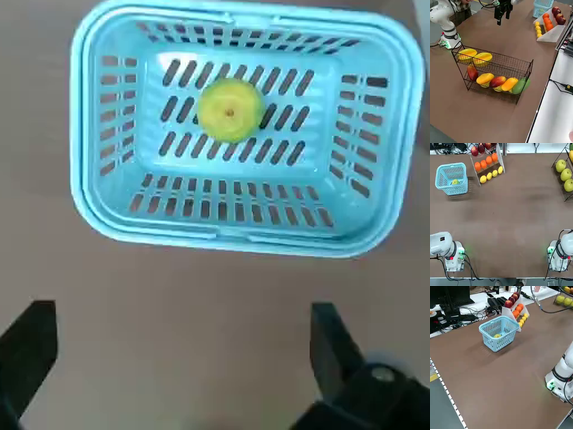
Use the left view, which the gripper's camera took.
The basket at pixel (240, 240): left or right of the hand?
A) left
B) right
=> B
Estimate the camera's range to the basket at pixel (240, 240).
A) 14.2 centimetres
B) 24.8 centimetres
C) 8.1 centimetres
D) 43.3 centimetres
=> D
